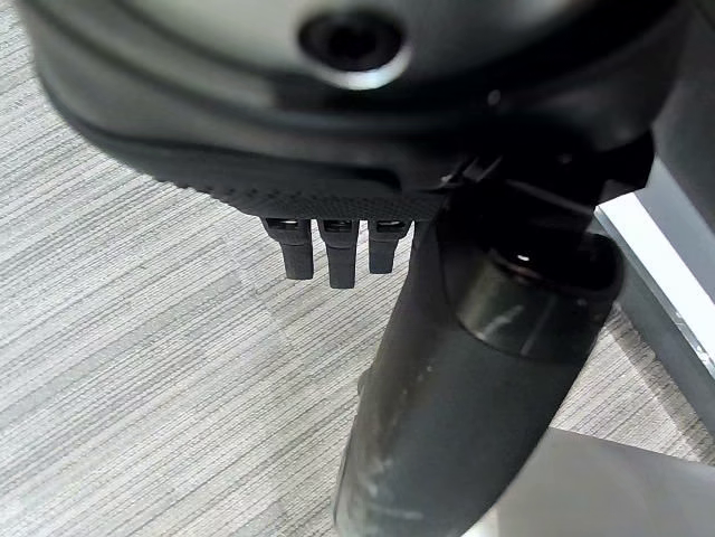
Using depth, how far is the surface at (x=117, y=385) from the surface at (x=237, y=320)? Give it in centimeters. Tell me briefly.

I get 17.8 cm.

the surface at (x=649, y=432) or the surface at (x=621, y=451) nearer to camera
Tell me briefly.

The surface at (x=621, y=451), I think.

Tell me the distance between the surface at (x=570, y=205) and the surface at (x=177, y=445). Give it in centimeters. Tell me briefly.

Looks like 55.1 cm.

